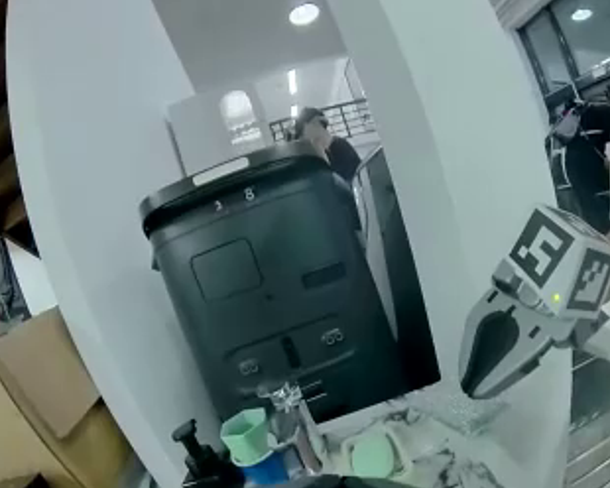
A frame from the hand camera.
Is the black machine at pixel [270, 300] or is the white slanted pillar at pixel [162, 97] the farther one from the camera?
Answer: The white slanted pillar
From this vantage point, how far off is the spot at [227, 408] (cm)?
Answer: 73.3 cm
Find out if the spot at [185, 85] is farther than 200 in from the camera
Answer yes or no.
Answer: No
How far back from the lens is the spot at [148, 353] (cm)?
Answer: 79.3 cm
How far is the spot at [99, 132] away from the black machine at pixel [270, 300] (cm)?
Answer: 88.4 cm
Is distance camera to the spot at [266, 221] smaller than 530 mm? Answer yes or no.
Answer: No
